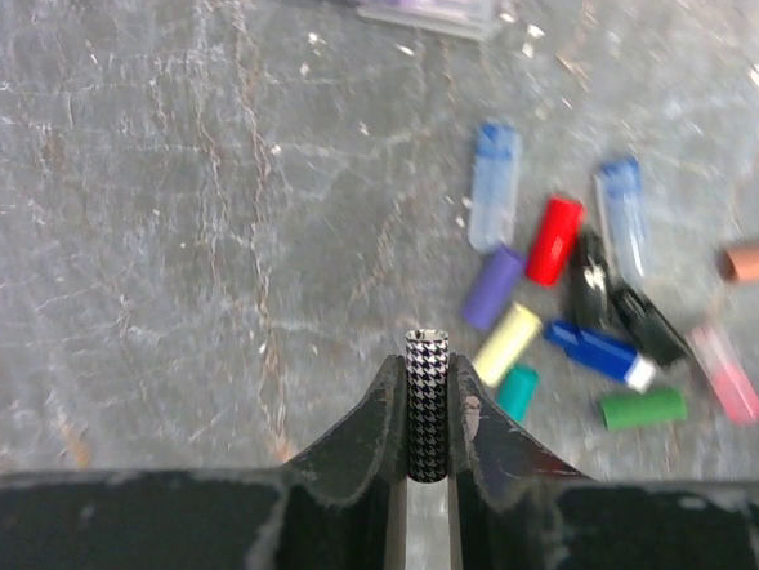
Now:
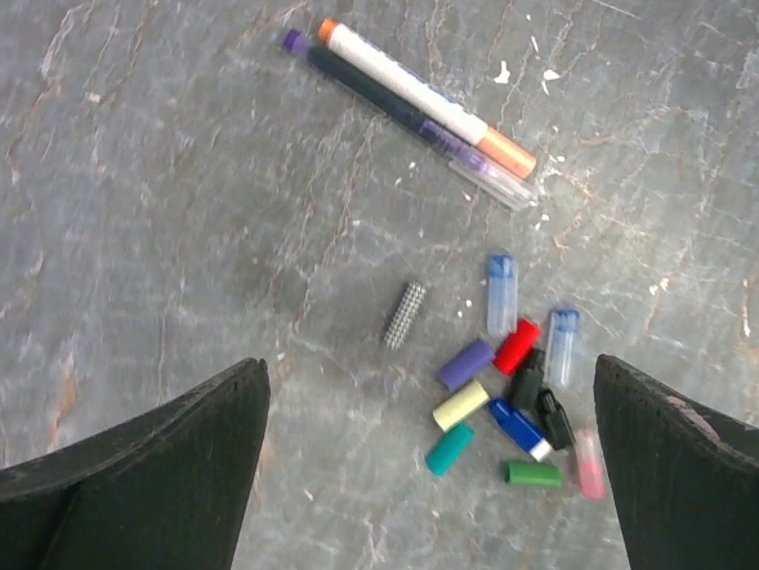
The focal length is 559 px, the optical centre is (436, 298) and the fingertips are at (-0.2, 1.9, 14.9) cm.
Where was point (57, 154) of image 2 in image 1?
out of view
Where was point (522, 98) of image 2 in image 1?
out of view
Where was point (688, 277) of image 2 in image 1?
out of view
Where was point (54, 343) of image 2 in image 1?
[39, 403]
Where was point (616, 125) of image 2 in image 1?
out of view
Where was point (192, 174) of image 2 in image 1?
[69, 167]
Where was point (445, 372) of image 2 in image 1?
[468, 306]
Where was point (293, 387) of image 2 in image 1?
[292, 380]
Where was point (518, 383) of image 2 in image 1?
[577, 290]
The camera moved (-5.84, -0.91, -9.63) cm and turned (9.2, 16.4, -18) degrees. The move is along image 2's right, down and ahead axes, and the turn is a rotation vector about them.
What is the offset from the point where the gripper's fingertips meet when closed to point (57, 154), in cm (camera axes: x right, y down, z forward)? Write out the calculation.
Same point in image 1: out of view, so can't triangulate
Depth: about 26.3 cm
Right of the camera: about -18.1 cm
Down from the camera: about -6.9 cm
Offset = (right, down, depth) - fingertips = (-18.1, -6.9, 26.3) - (-0.2, 1.9, 14.9) = (-17.9, -8.8, 11.4) cm
Between the fingers? no
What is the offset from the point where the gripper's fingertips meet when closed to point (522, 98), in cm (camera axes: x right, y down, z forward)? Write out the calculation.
Same point in image 1: out of view, so can't triangulate
Depth: about 28.5 cm
Right of the camera = (x - centre x) * depth / focal length = (522 - 436) * 28.5 / 559 = 4.4 cm
Down from the camera = (y - centre y) * depth / focal length = (98 - 298) * 28.5 / 559 = -10.2 cm
Offset = (right, down, depth) - fingertips = (4.4, -10.2, 28.5) - (-0.2, 1.9, 14.9) = (4.6, -12.1, 13.6) cm
Between the fingers? no
